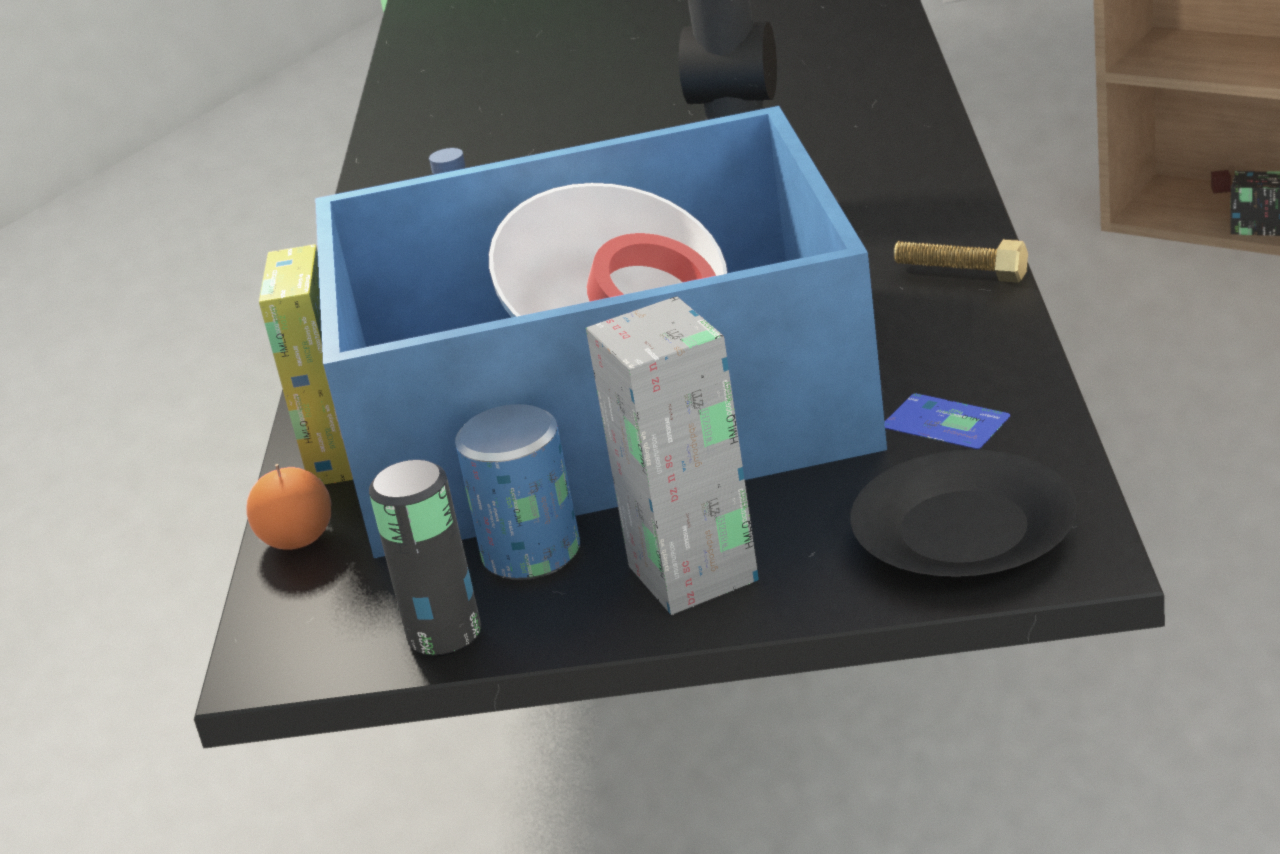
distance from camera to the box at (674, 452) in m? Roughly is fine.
~1.4 meters.
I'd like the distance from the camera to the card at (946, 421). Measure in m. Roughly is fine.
~1.6 meters.
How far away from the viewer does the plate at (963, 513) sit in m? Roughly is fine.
~1.5 meters.
